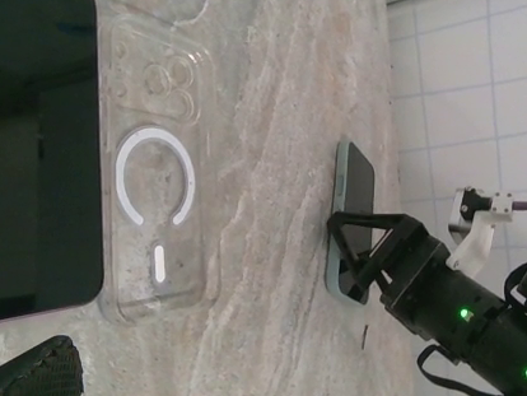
<question>Right or left: which way to slide the gripper toward the phone at (9, 228)? Tell me briefly.</question>
<answer>Should be left.</answer>
